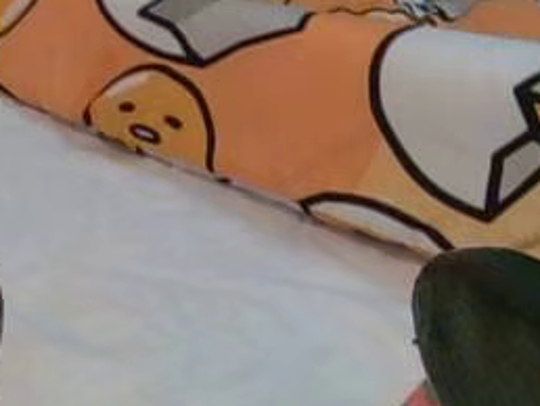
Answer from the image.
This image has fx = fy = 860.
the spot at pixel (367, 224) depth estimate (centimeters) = 47
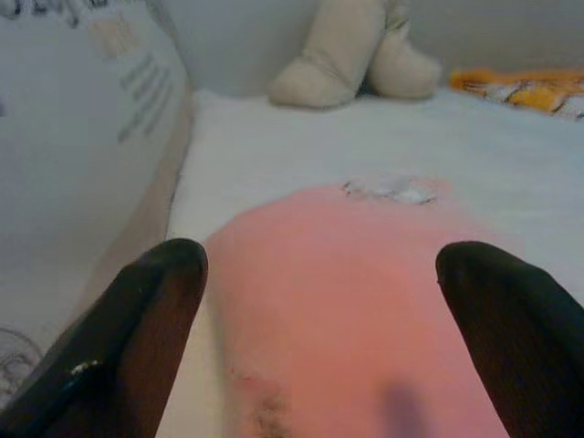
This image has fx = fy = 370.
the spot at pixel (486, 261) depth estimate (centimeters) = 9
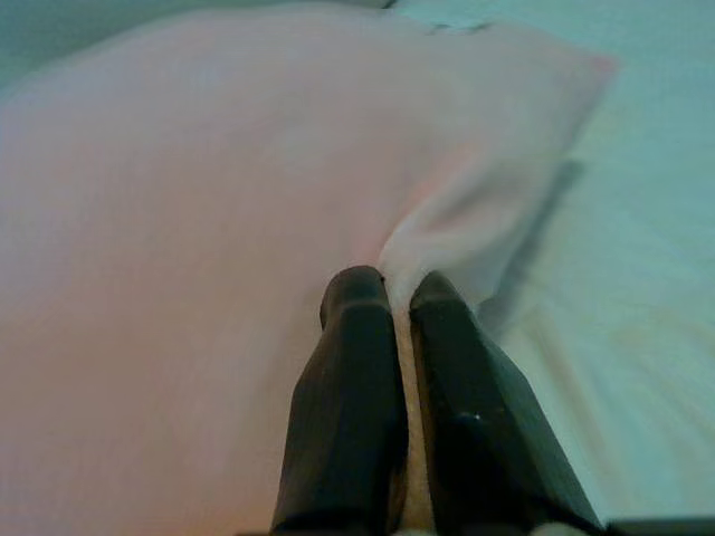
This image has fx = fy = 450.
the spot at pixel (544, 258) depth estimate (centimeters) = 27
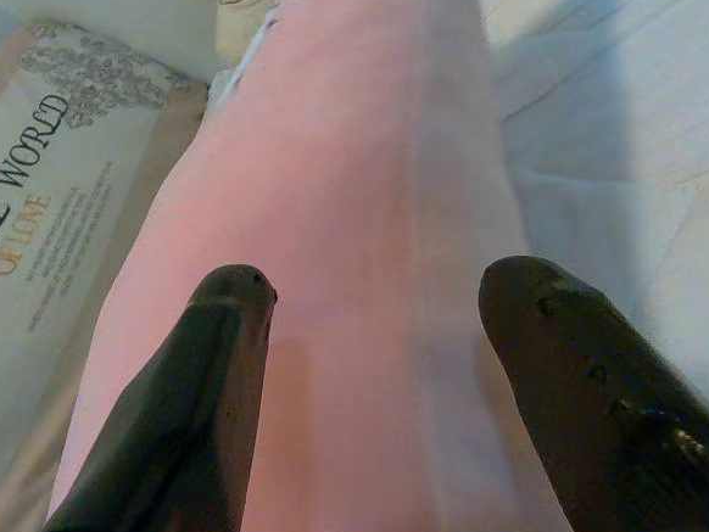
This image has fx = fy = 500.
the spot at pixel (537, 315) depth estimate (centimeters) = 8
